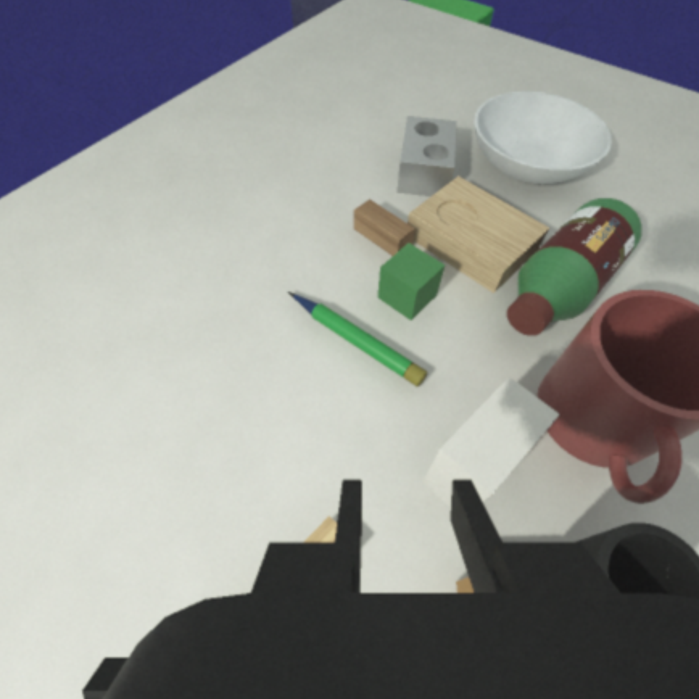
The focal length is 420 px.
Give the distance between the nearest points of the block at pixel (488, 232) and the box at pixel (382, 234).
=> 0.8 cm.
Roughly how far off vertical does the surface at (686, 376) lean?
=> 0°.
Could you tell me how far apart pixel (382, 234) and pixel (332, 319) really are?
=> 9.9 cm.
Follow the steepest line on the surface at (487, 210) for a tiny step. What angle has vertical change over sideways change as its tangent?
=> 0°.
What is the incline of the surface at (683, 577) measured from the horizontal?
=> 90°.
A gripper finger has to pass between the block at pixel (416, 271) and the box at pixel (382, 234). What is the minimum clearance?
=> 1.8 cm.
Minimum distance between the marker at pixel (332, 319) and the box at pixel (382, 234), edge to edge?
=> 8.4 cm.
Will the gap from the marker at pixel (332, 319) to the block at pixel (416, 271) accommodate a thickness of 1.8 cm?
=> Yes.
